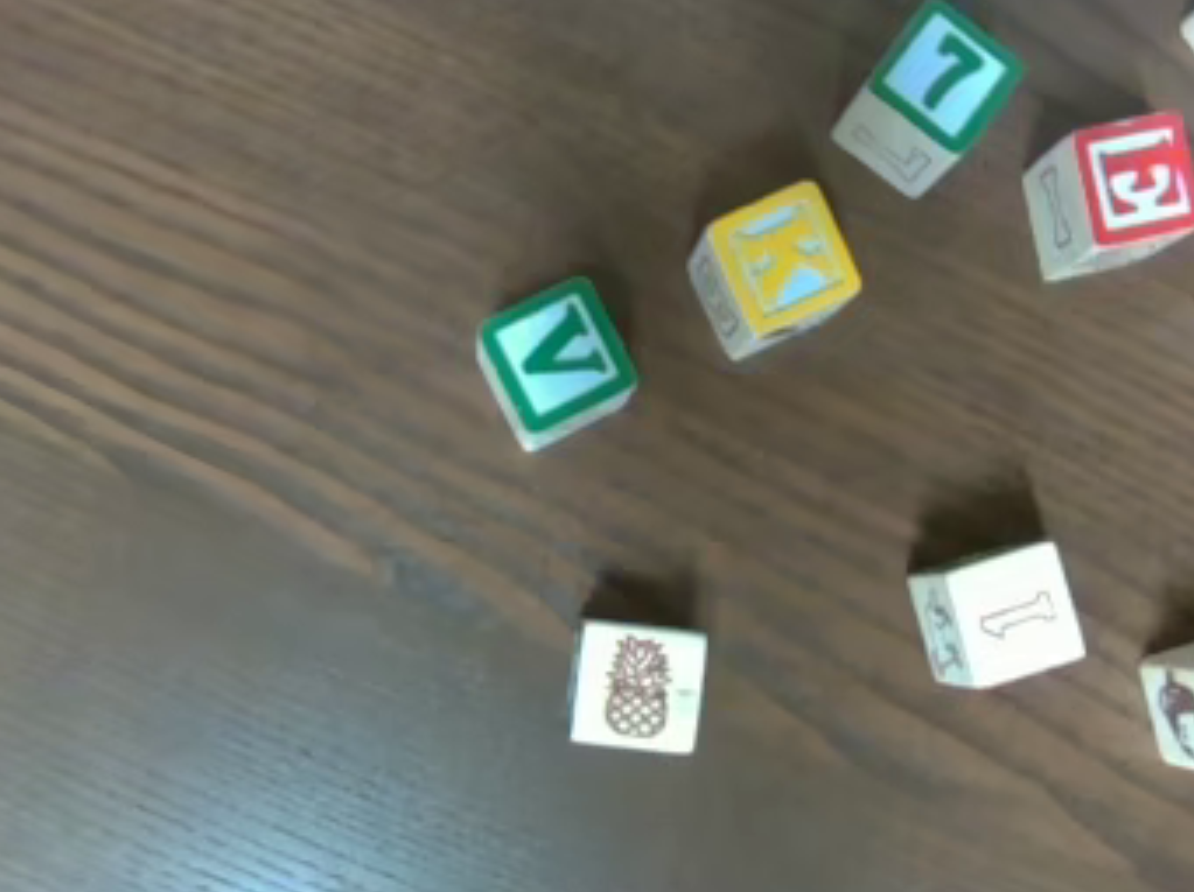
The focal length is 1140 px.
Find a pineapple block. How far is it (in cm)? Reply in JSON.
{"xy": [635, 676], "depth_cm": 27.5}
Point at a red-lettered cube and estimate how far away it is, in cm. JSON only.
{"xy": [1111, 190], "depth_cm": 28.1}
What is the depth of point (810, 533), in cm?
30.8
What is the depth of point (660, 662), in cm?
27.6
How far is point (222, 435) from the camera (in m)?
0.301
